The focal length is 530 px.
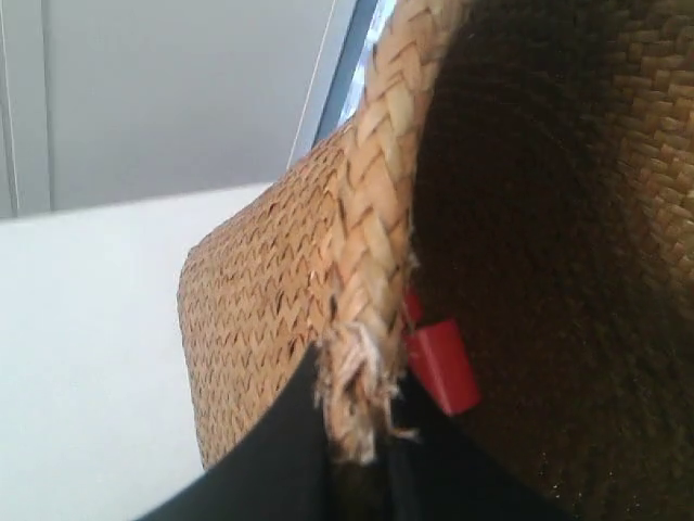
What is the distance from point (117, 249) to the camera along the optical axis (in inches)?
22.71

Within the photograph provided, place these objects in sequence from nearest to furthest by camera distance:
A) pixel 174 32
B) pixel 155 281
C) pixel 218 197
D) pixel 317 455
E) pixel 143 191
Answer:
pixel 317 455
pixel 155 281
pixel 218 197
pixel 174 32
pixel 143 191

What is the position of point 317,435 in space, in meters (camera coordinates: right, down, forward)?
(-0.004, 0.029, 0.078)

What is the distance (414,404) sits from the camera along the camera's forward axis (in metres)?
0.086

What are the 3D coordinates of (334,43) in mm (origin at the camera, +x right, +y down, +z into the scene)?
(-24, -428, 1193)

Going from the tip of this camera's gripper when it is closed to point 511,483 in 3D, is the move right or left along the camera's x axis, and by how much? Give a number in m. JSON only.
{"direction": "right", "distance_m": 0.019}

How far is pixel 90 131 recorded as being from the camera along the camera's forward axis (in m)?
0.965

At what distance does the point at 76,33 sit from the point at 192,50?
0.650 feet

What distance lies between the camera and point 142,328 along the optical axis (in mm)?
504

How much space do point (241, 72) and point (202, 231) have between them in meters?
0.545

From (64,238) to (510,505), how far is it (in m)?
0.598

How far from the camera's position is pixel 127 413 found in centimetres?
43.6

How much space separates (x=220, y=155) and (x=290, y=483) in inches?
46.88

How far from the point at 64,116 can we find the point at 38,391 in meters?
0.630

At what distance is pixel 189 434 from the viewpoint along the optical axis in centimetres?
43.6

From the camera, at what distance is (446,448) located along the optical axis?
7.4cm

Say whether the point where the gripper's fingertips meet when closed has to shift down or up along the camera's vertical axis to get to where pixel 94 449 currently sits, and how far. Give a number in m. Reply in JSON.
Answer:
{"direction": "down", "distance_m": 0.129}

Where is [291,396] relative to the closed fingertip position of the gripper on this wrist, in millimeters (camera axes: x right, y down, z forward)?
(-11, -5, -30)

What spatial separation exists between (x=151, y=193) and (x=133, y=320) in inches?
27.66

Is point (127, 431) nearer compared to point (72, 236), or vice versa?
point (127, 431)

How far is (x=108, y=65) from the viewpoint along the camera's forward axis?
90.2 cm

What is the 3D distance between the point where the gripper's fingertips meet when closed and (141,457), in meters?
0.359

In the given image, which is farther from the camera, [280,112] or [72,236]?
[280,112]

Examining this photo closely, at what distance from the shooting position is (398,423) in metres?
0.082

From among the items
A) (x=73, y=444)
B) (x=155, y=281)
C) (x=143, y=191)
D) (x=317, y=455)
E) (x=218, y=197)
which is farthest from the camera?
(x=143, y=191)

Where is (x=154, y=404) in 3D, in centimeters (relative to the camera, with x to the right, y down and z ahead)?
(-15.9, 14.0, 44.8)

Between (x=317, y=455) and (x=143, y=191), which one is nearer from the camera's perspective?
(x=317, y=455)
